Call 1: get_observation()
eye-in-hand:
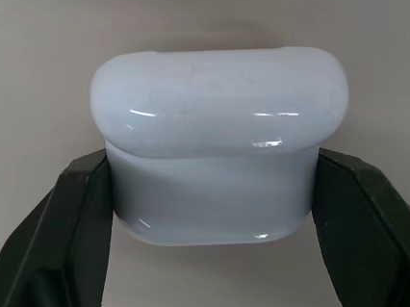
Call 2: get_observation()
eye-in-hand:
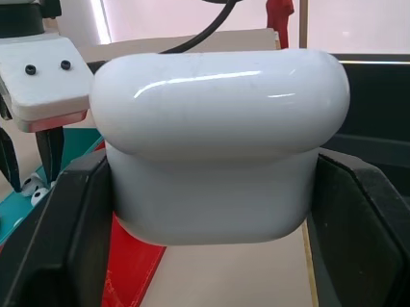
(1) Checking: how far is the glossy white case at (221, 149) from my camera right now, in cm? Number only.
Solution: 7.6
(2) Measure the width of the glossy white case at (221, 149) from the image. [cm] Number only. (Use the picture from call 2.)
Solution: 4.7
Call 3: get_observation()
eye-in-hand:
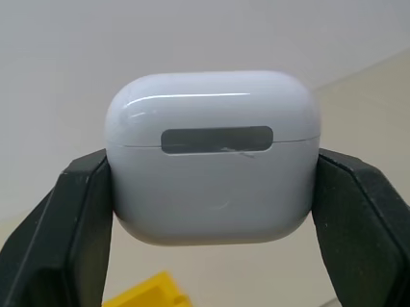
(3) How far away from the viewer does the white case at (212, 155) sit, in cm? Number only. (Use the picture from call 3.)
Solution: 8.4
